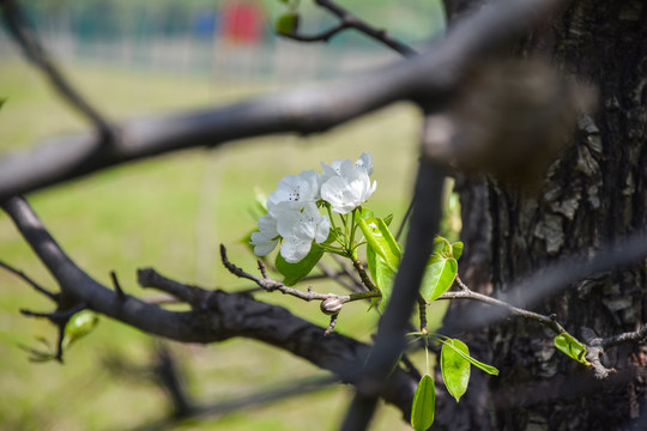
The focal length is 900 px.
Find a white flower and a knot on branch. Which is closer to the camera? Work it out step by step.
White flower: at (301, 231), depth ≈ 54.1 cm
Knot on branch: at (507, 120), depth ≈ 31.2 cm
Comparison: 31.2 < 54.1
Closer: knot on branch
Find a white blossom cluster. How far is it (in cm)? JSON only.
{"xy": [307, 202], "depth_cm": 54.7}
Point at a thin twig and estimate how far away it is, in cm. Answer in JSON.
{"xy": [290, 290], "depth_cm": 52.6}
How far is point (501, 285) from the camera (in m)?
0.669
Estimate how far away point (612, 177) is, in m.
0.628
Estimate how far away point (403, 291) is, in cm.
32.5
